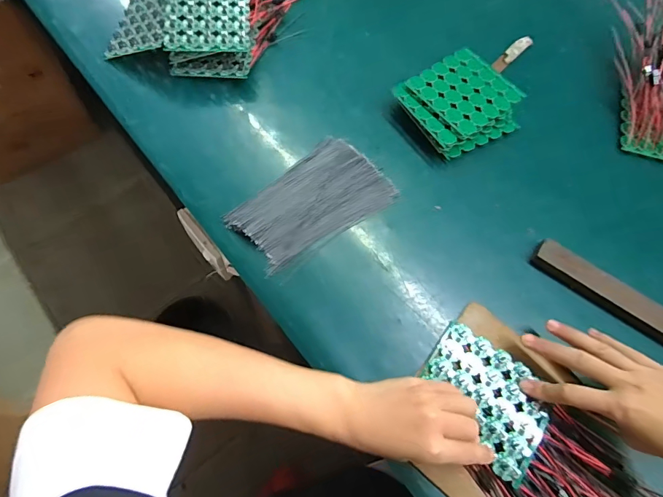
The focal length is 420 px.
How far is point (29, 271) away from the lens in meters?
1.189

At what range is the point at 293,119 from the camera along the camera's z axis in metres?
0.565

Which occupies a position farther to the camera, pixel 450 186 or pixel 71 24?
pixel 71 24

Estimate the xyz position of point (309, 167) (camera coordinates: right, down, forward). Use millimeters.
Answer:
(-28, -100, 515)

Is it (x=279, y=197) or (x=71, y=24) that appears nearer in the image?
(x=279, y=197)

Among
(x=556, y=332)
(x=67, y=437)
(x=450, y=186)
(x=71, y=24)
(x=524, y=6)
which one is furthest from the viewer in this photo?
(x=524, y=6)

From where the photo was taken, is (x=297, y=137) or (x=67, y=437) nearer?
(x=67, y=437)

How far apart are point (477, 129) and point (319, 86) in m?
0.229

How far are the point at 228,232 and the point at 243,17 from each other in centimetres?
29.8

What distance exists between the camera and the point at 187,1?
1.790 feet

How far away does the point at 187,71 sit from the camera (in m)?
0.571

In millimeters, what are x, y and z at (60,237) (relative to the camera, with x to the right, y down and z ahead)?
(-779, -33, 1174)

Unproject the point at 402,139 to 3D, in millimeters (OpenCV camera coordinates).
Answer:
(93, -144, 559)

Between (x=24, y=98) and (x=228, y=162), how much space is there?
3.334 feet

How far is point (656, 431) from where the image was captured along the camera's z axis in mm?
362

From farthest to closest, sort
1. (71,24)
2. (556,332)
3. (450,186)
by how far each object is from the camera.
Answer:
(71,24), (450,186), (556,332)

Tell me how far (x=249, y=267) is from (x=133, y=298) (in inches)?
37.67

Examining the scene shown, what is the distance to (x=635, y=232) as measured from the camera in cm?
55.1

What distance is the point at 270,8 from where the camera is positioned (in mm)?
606

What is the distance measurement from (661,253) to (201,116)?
60.6cm

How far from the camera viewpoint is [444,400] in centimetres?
36.3

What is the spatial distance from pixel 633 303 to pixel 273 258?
39.7cm

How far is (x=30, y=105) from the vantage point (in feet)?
3.814
